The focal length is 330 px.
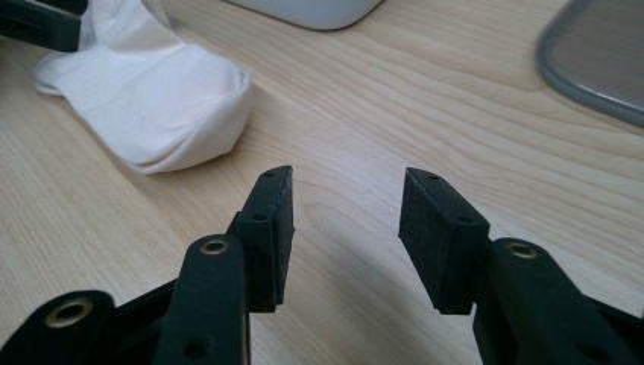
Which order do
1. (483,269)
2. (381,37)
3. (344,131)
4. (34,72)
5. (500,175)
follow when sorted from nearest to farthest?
(483,269) < (500,175) < (344,131) < (381,37) < (34,72)

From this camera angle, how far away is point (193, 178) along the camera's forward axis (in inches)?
6.34

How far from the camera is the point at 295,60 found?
0.201 m

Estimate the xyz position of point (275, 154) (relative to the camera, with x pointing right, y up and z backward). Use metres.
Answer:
(-0.022, 0.014, -0.163)

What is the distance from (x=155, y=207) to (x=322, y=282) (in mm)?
88

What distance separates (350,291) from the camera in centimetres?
12.3

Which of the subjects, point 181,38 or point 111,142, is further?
point 181,38

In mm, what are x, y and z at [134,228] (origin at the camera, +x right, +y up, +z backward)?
(-85, -21, -150)

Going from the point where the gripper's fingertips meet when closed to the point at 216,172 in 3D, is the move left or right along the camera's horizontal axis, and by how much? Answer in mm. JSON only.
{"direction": "left", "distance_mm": 60}

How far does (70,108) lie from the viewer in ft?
0.668

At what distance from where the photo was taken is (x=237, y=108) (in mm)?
158

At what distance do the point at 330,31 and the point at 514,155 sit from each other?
13.4cm

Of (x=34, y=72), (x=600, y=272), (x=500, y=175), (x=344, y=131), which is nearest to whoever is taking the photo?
(x=600, y=272)

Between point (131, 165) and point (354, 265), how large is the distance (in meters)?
0.119

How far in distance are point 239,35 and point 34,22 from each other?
11.9 cm

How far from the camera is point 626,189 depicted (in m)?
0.130

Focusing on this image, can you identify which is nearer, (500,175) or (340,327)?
(340,327)

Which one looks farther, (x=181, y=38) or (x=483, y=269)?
(x=181, y=38)

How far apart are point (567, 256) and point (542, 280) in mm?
79

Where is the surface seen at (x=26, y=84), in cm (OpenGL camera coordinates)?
(-20.1, 6.7, -22.4)

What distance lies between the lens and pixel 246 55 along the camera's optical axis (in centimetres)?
20.9

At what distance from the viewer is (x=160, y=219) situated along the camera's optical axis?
0.495ft

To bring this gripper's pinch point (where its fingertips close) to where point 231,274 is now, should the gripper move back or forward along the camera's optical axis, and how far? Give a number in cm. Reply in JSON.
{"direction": "back", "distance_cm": 5.3}

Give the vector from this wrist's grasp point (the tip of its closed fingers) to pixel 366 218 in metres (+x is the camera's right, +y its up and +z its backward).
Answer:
(0.010, -0.008, -0.025)

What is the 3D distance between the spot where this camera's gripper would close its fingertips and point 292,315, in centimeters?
4.7

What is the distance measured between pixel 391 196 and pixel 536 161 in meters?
0.065

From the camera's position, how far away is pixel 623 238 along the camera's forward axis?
12.0cm
